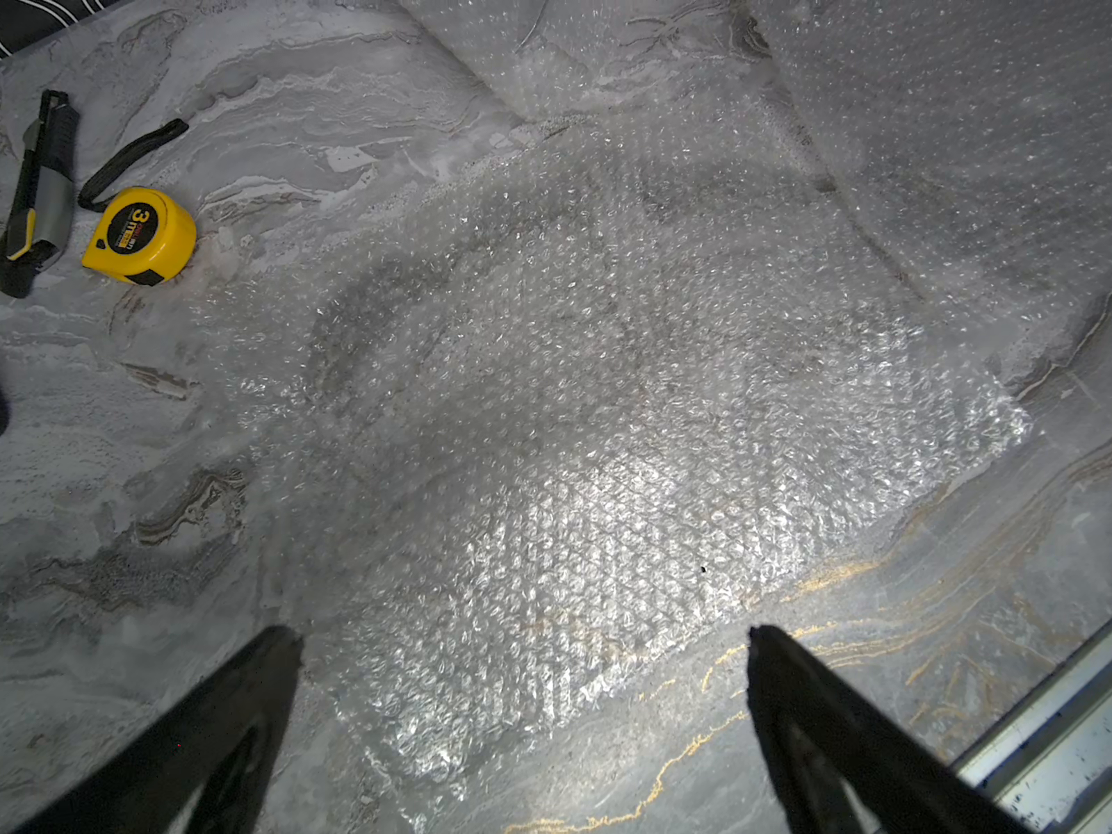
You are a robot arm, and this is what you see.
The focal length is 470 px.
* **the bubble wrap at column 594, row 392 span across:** 41.5 cm
